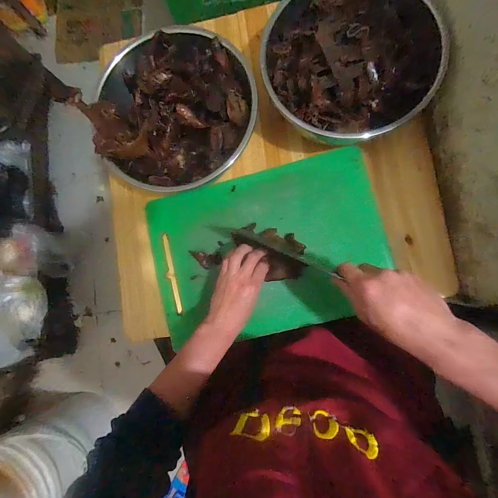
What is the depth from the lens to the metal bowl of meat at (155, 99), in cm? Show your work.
Edge pixels: (75, 106), (257, 106)
True size parallel to the image plane: about 34.3 cm
Size in the image = 257 - 75 = 182 px
Focal length: about 260 px
Depth = focal length * true size / size in the image = 260 * 34.3 / 182 = 49.0 cm
